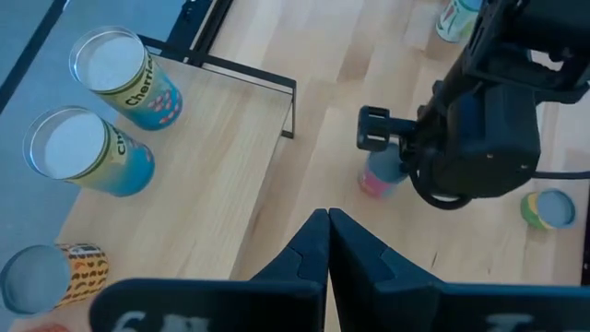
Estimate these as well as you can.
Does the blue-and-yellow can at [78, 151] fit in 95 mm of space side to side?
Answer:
yes
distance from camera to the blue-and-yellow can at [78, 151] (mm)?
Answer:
About 256 mm from the camera.
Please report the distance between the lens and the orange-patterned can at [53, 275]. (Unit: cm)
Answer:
The camera is 26.8 cm from the orange-patterned can at [53, 275].
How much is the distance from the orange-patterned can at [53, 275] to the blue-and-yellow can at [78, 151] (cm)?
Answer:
approx 11.6 cm
